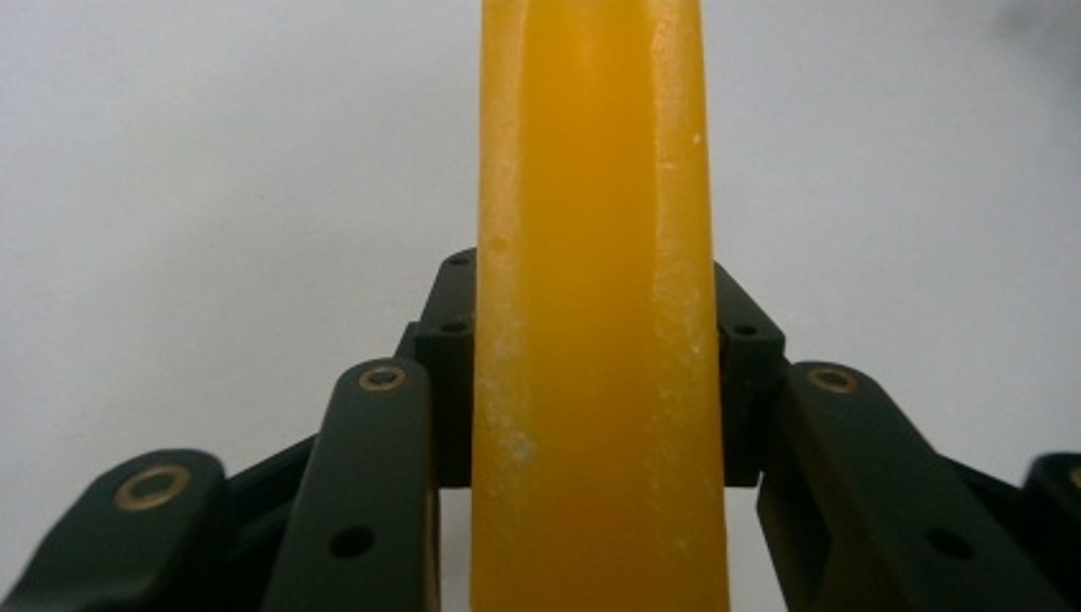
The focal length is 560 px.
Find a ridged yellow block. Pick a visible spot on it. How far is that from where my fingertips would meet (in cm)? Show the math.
Where the fingertips would meet: pixel (565, 282), depth ≈ 10.8 cm
Ridged yellow block: pixel (597, 480), depth ≈ 6.9 cm
Forward = object depth − fingertip depth = 6.9 − 10.8 = -3.9 cm
Right of the fingertips ≈ 0.2 cm
Down from the fingertips ≈ 2.7 cm
Straight-line distance = √(forward² + right² + down²) = √((-3.9)² + 0.2² + 2.7²) = 4.7 cm
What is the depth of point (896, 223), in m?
0.211
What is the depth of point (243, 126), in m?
0.185
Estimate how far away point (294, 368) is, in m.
0.167
